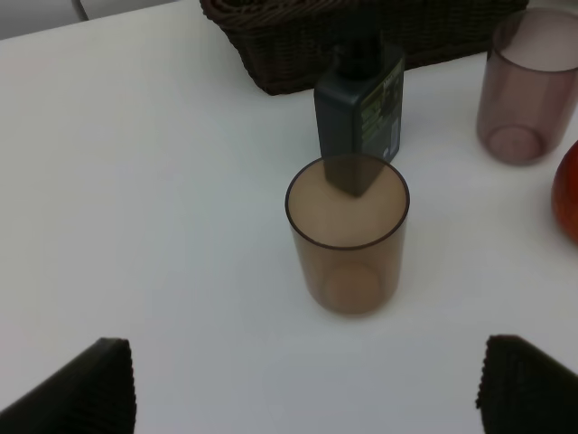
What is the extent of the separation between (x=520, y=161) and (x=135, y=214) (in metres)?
0.311

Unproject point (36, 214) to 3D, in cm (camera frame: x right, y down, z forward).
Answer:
(-21.5, 0.1, 47.3)

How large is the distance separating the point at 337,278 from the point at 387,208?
5.6 centimetres

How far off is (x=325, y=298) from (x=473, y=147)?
0.622 ft

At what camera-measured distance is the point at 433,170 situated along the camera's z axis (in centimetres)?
44.5

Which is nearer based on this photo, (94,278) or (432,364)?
(432,364)

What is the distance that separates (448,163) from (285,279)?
16.5 centimetres

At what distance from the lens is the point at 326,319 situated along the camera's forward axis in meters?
0.380

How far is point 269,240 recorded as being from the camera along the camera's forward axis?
1.398 feet

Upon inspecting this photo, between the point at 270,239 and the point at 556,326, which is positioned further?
the point at 270,239

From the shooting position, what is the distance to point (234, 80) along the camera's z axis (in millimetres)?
545

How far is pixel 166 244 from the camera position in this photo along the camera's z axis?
43.7 cm

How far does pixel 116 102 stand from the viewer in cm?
54.8

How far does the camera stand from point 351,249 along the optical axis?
0.308 meters

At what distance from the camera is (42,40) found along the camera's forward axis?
630 millimetres

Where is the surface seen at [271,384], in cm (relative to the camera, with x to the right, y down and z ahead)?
(-1.1, 11.1, 35.8)
